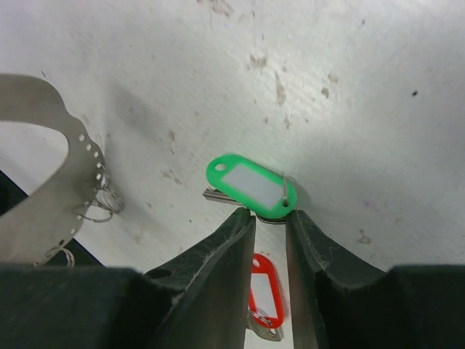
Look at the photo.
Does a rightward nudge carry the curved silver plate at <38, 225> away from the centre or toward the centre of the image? toward the centre
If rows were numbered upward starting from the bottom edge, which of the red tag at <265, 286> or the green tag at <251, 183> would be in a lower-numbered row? the red tag
